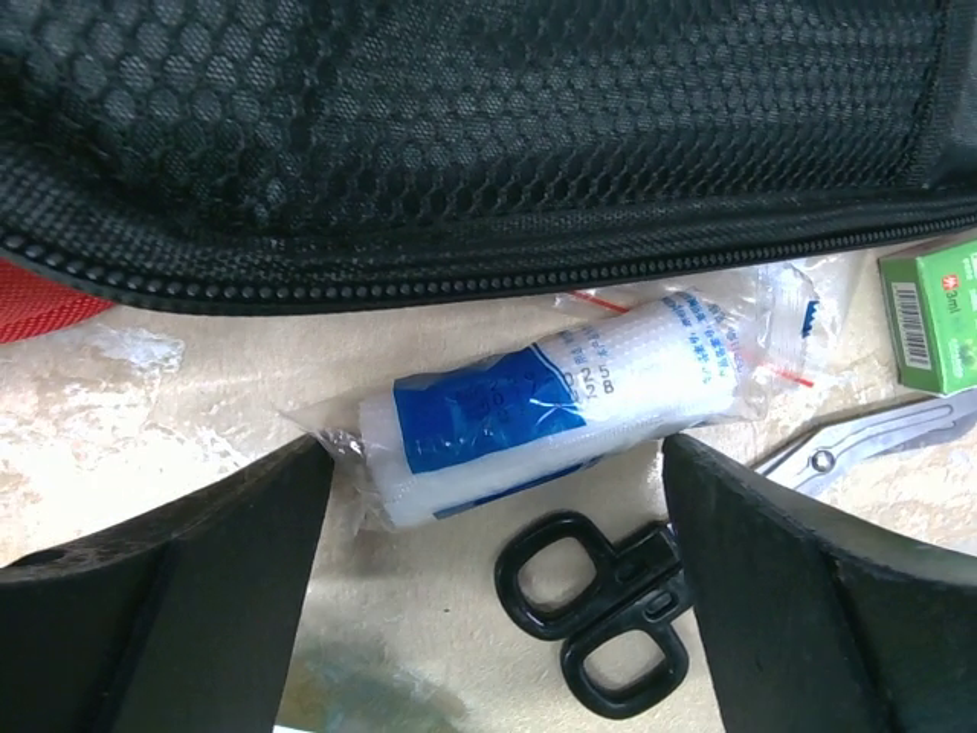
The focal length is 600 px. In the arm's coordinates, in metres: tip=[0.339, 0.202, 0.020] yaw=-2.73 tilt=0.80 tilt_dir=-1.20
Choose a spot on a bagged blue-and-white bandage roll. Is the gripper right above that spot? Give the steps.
Bagged blue-and-white bandage roll: pixel (557, 403)
Where the gripper would land: (495, 448)
Gap right in the image ≈ 0.013 m
Gap up in the image ≈ 0.014 m
Image right, in the arm's axes = (cos(yaw), sin(yaw)) = (cos(-2.73), sin(-2.73)) = (-0.916, -0.400)
Image up, in the arm's axes = (-sin(yaw), cos(yaw)) = (0.400, -0.916)
Move = gap right × image right + gap up × image up = 0.013 × (-0.916, -0.400) + 0.014 × (0.400, -0.916) = (-0.006, -0.018) m
Goal = tip + move = (0.339, 0.202) + (-0.006, -0.018) = (0.333, 0.184) m
Length of the move = √((-0.006)² + (-0.018)²) = 0.019 m
Lined up (within 0.02 m)? 0.019 < 0.02, so yes
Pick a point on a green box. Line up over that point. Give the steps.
Green box: pixel (931, 313)
Where the gripper would land: (495, 448)
Gap right in the image ≈ 0.107 m
Gap up in the image ≈ 0.033 m
Image right, in the arm's axes = (cos(yaw), sin(yaw)) = (cos(-2.73), sin(-2.73)) = (-0.916, -0.400)
Image up, in the arm's axes = (-sin(yaw), cos(yaw)) = (0.400, -0.916)
Move = gap right × image right + gap up × image up = 0.107 × (-0.916, -0.400) + 0.033 × (0.400, -0.916) = (-0.085, -0.073) m
Goal = tip + move = (0.339, 0.202) + (-0.085, -0.073) = (0.254, 0.129) m
Length of the move = √((-0.085)² + (-0.073)²) = 0.112 m
Already lined up (within 0.02 m)? 0.112 ≥ 0.02, so no
